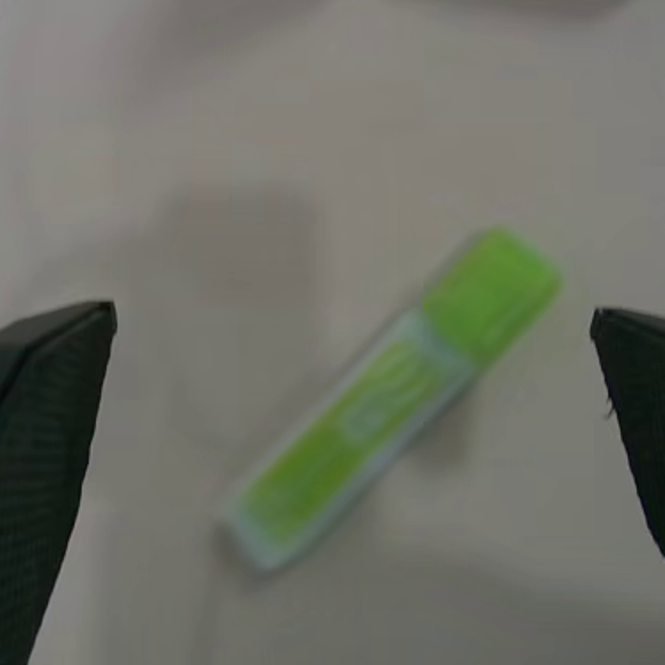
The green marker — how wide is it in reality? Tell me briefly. Maybe 26mm.
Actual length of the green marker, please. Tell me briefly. I make the green marker about 114mm.
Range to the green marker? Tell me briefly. About 189mm.
